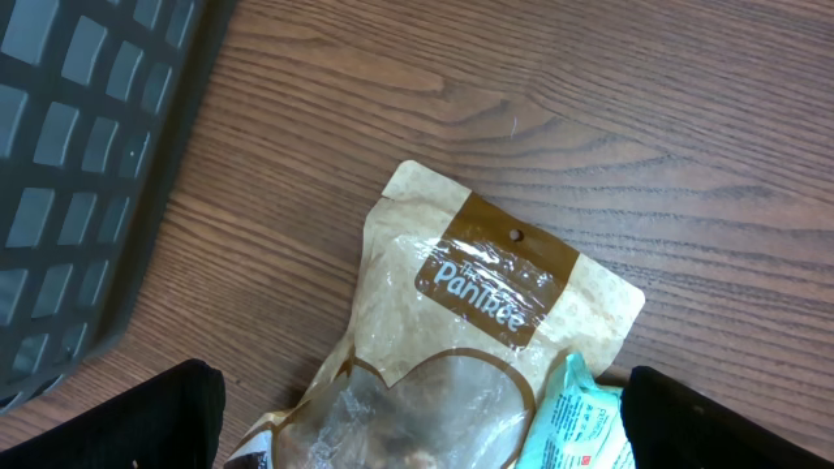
To set a sponge in the same half of the image as the teal packet at pixel (577, 438), should the robot put it in the right or left half?
A: left
B: right
B
Would rotating the camera to the left push the teal packet at pixel (577, 438) further from the centre of view?
A: no
B: yes
B
